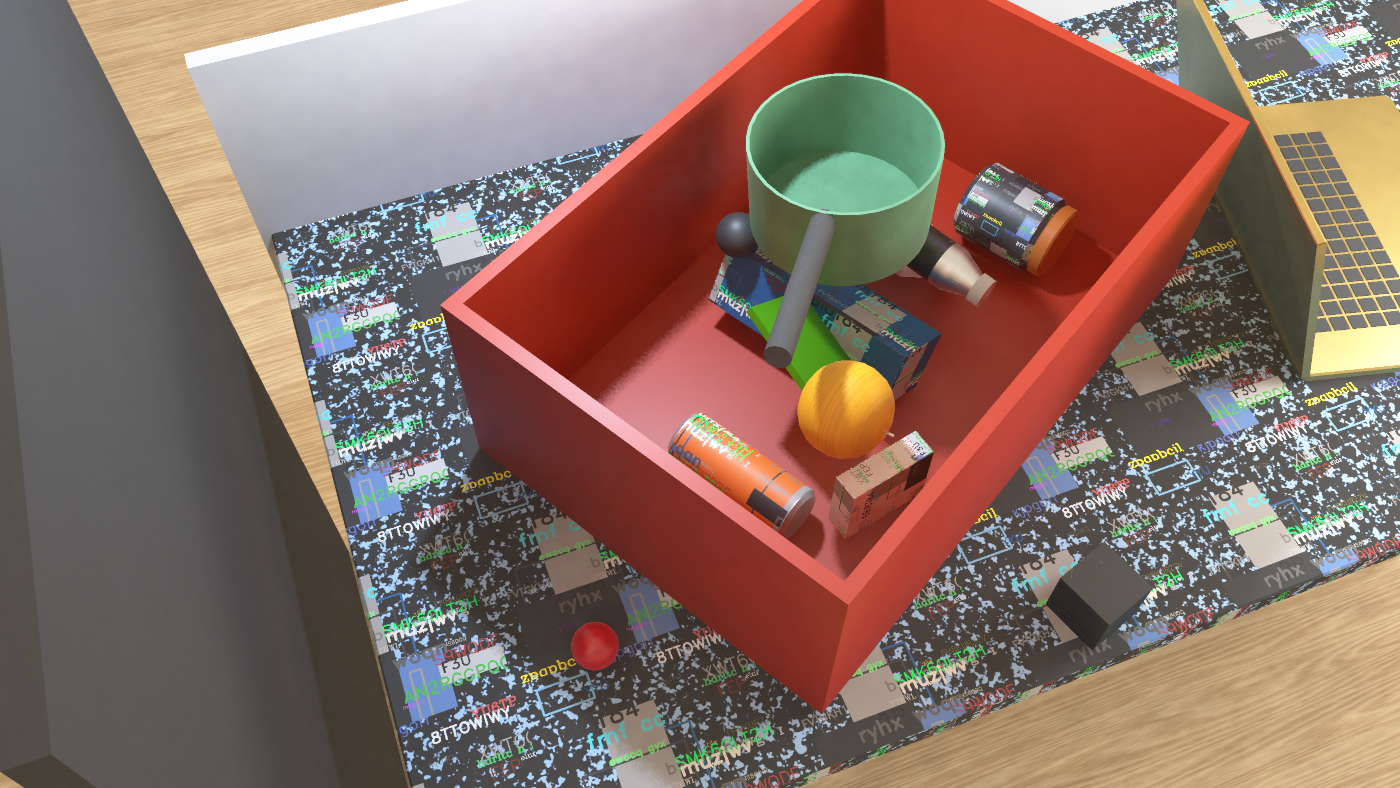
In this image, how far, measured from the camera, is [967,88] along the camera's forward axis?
130.1 centimetres

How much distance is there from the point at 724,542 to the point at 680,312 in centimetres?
38.7

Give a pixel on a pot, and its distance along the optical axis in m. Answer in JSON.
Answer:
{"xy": [839, 169], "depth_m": 1.195}

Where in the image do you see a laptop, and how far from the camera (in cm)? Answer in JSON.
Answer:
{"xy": [1280, 225], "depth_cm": 114.0}

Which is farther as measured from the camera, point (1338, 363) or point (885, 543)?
point (1338, 363)

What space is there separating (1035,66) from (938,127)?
0.639ft

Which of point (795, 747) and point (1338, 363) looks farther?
point (1338, 363)

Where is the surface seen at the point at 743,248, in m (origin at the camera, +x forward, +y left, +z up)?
(1.168, -0.040, 0.134)

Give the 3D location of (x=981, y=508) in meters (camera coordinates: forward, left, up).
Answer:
(1.128, -0.250, -0.102)

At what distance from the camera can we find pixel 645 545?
3.484ft

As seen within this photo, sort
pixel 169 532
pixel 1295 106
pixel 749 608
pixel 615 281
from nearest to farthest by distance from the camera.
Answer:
1. pixel 169 532
2. pixel 749 608
3. pixel 615 281
4. pixel 1295 106

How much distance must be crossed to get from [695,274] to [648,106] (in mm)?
214

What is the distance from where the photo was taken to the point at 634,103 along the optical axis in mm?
1372

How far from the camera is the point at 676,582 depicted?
107.2 cm

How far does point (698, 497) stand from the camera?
0.92m

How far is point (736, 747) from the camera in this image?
1035 mm

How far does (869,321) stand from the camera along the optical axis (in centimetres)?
116.6

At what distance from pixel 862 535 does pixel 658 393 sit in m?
0.24

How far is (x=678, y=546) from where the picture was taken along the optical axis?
3.317ft
